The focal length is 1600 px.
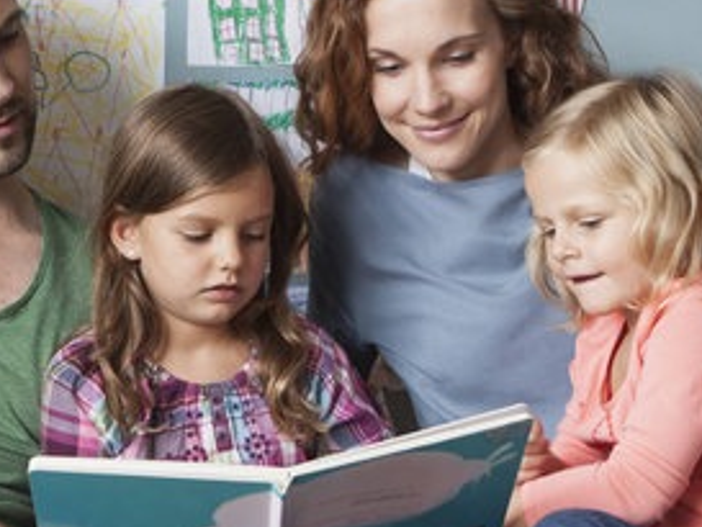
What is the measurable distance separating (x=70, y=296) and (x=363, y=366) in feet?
1.28

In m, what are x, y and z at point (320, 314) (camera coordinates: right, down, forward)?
(-0.04, 0.06, 1.87)

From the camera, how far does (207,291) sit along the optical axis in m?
1.55

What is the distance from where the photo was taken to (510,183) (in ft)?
5.83

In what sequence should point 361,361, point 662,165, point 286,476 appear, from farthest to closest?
point 361,361
point 662,165
point 286,476

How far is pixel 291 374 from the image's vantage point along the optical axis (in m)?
1.60

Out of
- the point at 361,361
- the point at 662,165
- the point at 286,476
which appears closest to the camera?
the point at 286,476

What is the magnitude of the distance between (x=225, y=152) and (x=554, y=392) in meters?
0.48

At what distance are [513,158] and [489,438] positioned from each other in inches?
22.6

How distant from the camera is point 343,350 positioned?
1735mm

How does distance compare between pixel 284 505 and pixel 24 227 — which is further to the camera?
pixel 24 227

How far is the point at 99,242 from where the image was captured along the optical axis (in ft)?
5.36

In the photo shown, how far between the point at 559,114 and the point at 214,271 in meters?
0.38

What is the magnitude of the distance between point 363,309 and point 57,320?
369mm

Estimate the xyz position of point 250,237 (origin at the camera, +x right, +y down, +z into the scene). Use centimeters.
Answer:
(-10, -3, 158)

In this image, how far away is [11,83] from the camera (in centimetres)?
159

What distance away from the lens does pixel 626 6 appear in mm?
2182

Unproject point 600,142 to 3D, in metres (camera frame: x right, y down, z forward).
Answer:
(0.24, -0.12, 1.56)

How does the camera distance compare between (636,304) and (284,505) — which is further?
(636,304)

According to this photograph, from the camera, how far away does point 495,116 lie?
5.73ft

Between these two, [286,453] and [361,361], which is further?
[361,361]

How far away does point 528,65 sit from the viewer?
1778 millimetres

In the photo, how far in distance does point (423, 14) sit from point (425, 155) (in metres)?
0.15
